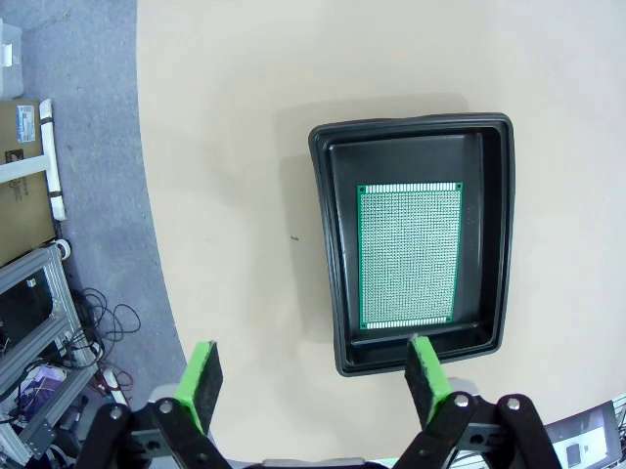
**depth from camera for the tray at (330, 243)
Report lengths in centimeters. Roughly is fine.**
Roughly 23 centimeters.

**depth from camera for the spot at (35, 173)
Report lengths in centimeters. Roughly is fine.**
About 101 centimeters from the camera.

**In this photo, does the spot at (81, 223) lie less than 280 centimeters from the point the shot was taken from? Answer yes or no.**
yes

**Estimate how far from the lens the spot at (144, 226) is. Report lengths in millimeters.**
I'd say 1160 millimeters.

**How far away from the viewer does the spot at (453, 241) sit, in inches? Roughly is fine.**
The depth is 10 inches.

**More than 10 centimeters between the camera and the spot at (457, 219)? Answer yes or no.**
yes

